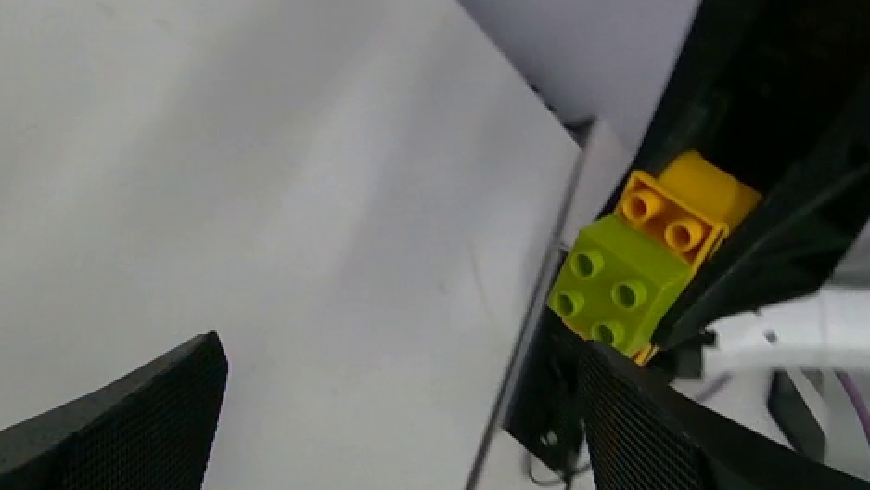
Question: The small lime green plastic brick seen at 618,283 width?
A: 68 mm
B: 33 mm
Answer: B

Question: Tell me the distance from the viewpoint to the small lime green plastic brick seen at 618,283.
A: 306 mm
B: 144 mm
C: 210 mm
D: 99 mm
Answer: C

